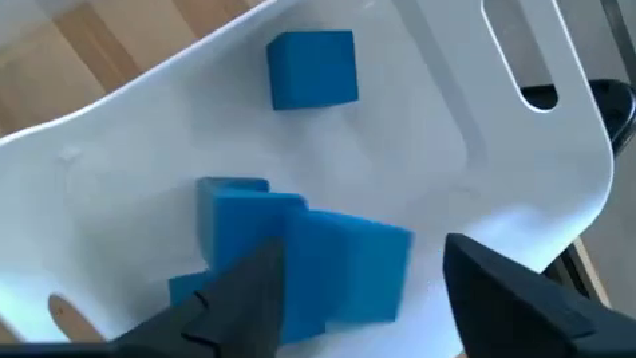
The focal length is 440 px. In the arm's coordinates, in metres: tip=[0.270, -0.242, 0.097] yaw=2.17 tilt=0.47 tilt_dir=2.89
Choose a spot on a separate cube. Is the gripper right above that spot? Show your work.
Separate cube: at (312, 67)
Where the gripper would land: (359, 246)
Error right in the picture ≈ 0.010 m (measured parallel to the ground, though from here the point appears left of the landing spot)
Error up in the picture ≈ 0.059 m
Picture right, in the arm's axes = (cos(yaw), sin(yaw)) = (cos(2.17), sin(2.17)) = (-0.564, 0.826)
Picture up, in the arm's axes = (-sin(yaw), cos(yaw)) = (-0.826, -0.564)
Move = error right · picture right + error up · picture up = 0.010 · (-0.564, 0.826) + 0.059 · (-0.826, -0.564) = (-0.054, -0.025) m
Goal = tip + move = (0.270, -0.242) + (-0.054, -0.025) = (0.216, -0.267) m
Distance to move = √((-0.054)² + (-0.025)²) = 0.060 m
Lined up (within 0.02 m)? 0.060 ≥ 0.02, so no
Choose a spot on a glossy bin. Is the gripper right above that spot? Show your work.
Glossy bin: at (480, 124)
Where the gripper would land: (359, 246)
Error right in the picture ≈ 0.108 m
Error up in the picture ≈ 0.040 m
Picture right, in the arm's axes = (cos(yaw), sin(yaw)) = (cos(2.17), sin(2.17)) = (-0.564, 0.826)
Picture up, in the arm's axes = (-sin(yaw), cos(yaw)) = (-0.826, -0.564)
Move = error right · picture right + error up · picture up = 0.108 · (-0.564, 0.826) + 0.040 · (-0.826, -0.564) = (-0.094, 0.067) m
Goal = tip + move = (0.270, -0.242) + (-0.094, 0.067) = (0.176, -0.175) m
Distance to move = √((-0.094)² + 0.067²) = 0.115 m
Lined up (within 0.02 m)? 0.115 ≥ 0.02, so no
